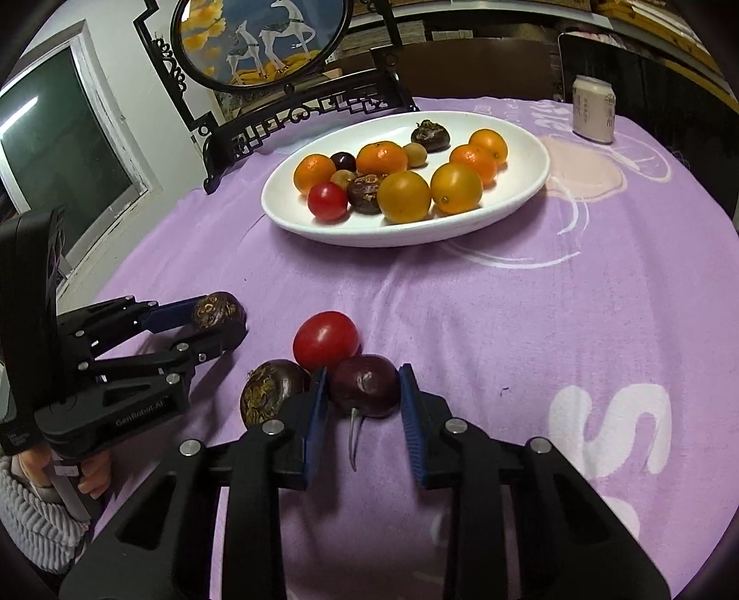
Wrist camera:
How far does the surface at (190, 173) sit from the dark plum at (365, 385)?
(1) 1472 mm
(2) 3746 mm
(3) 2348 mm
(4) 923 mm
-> (1)
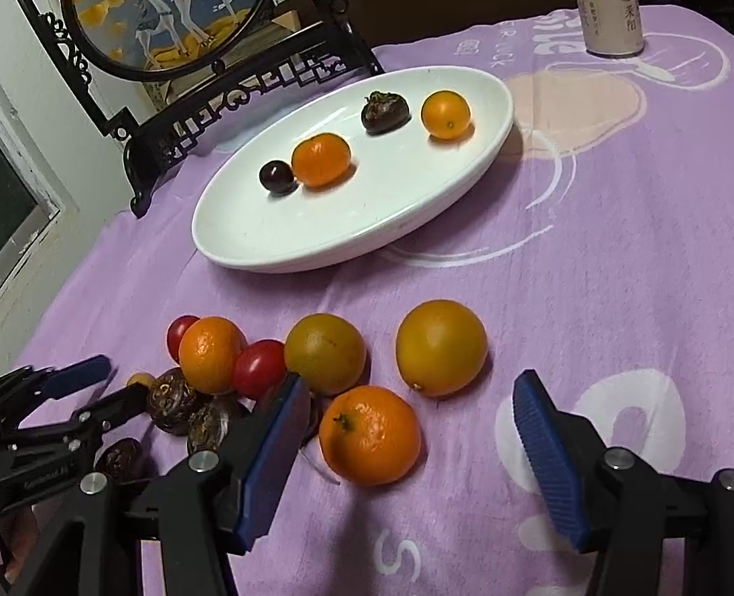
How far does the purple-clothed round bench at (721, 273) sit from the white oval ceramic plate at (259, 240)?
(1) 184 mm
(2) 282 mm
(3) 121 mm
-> (2)
